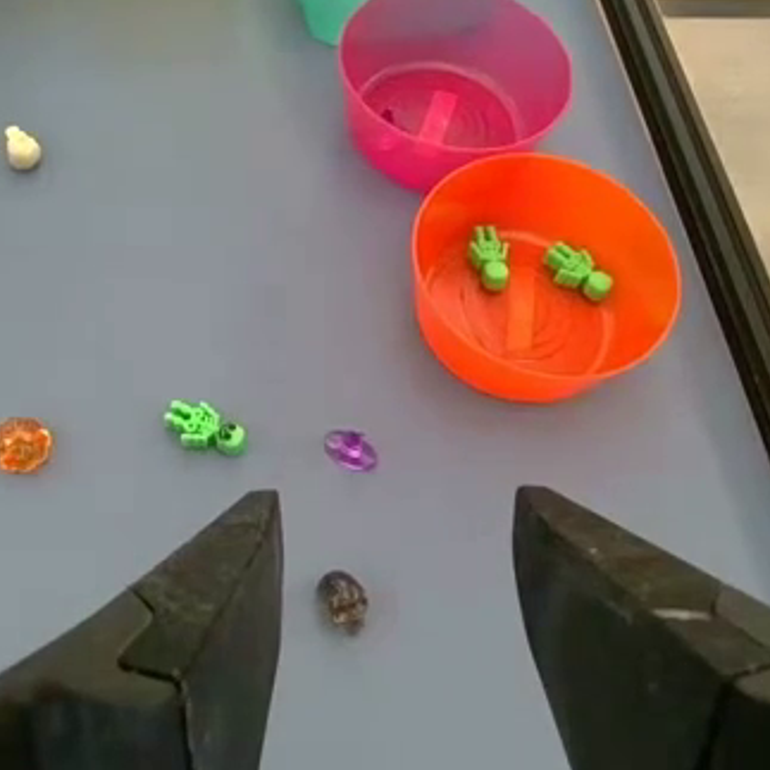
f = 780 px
(1) Would the gripper have to move left or right to meet the pink bowl @ (454, 58)?
Solution: Right.
(2) How far to the left or right of where the gripper is pointing is the round orange plastic bowl @ (532, 344) in inches? Roughly is fine.
Solution: Right by 3 inches.
(3) How far is the pink bowl @ (454, 58) displaced vertically from the end effector's aim, in the end effector frame in inches? Roughly is fine.
Solution: Up by 3 inches.
(4) how far till the fingertips are even with the pink bowl @ (454, 58)
(in inches) Roughly is fine.
Solution: 15 inches.
(5) With 14 inches more along my pointing direction, would I still be short of the round orange plastic bowl @ (532, 344)? (yes/no)
Solution: No.
(6) Can you tell me the distance from the gripper's fingers to the dark trinket @ (342, 594) in inches? Roughly is fine.
Solution: 8 inches.
